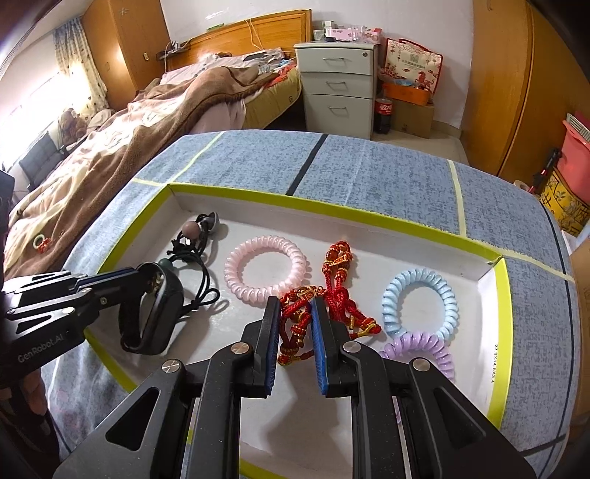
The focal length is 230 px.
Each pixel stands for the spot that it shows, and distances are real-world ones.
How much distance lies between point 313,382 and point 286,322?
0.124 feet

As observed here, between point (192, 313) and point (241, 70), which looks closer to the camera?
point (192, 313)

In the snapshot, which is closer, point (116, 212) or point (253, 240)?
point (253, 240)

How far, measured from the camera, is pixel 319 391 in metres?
0.10

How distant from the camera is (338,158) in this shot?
0.716 ft

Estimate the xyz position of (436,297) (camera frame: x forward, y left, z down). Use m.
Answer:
(0.123, -0.092, 0.032)

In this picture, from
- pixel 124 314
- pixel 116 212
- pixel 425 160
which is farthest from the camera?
pixel 116 212

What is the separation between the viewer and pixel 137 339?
11.8cm

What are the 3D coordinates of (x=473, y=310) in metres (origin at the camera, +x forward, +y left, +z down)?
(0.112, -0.121, 0.042)

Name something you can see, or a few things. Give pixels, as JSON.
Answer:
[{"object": "blue coil tie", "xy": [420, 299]}, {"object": "purple coil tie", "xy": [420, 346]}, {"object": "black smart band", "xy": [155, 310]}, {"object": "small ring", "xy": [40, 240]}, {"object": "pink coil hair tie", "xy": [266, 269]}]

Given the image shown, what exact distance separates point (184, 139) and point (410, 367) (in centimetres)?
39.9

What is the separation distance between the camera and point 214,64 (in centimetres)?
111.5

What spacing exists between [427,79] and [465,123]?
39.5 cm

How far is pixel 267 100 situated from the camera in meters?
0.85

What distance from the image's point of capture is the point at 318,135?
254mm

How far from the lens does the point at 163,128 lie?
1.805ft

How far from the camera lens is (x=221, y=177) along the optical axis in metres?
0.23

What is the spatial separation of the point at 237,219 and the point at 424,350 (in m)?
0.16
